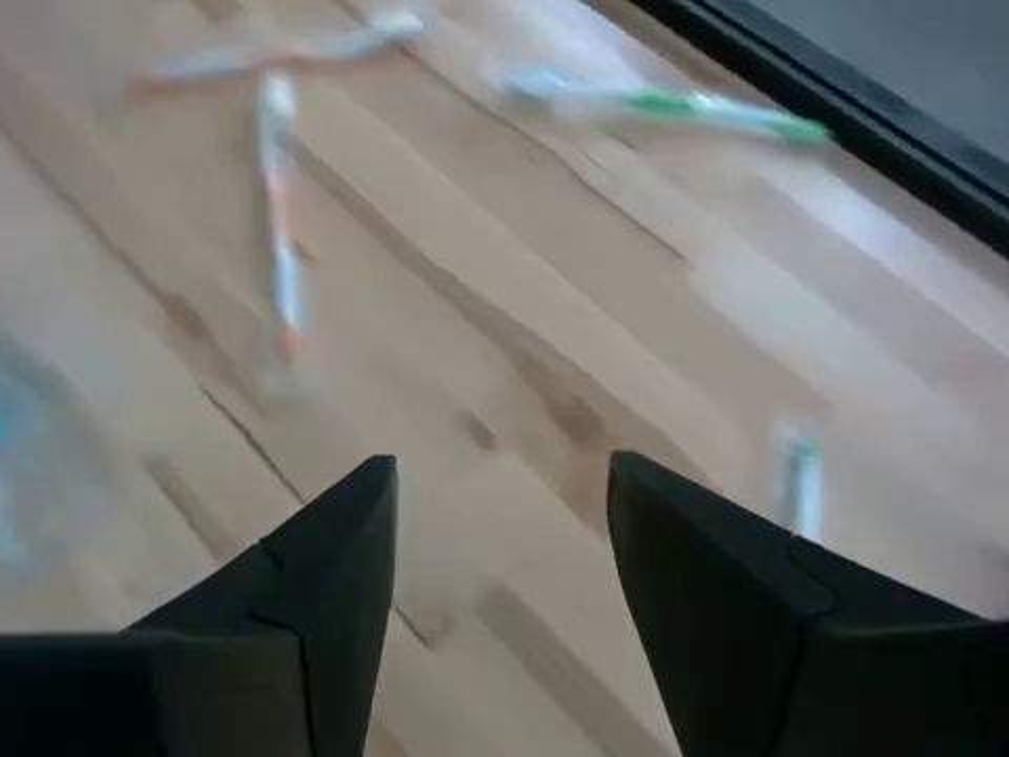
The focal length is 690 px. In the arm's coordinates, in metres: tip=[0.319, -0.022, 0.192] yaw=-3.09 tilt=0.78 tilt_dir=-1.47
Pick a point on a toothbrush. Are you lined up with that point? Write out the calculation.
Toothbrush: pixel (534, 85)
Where the gripper would land if lowered straight down: (499, 610)
Error right in the picture ~ 0.029 m
Error up in the picture ~ 0.295 m
Picture right, in the arm's axes = (cos(yaw), sin(yaw)) = (cos(-3.09), sin(-3.09)) = (-0.999, -0.052)
Picture up, in the arm's axes = (-sin(yaw), cos(yaw)) = (0.052, -0.999)
Move = error right * picture right + error up * picture up = 0.029 * (-0.999, -0.052) + 0.295 * (0.052, -0.999) = (-0.014, -0.296) m
New position = tip + move = (0.319, -0.022) + (-0.014, -0.296) = (0.305, -0.318) m
Distance to move = sqrt((-0.014)**2 + (-0.296)**2) = 0.296 m
Lined up (within 0.02 m)? 0.296 >= 0.02, so no
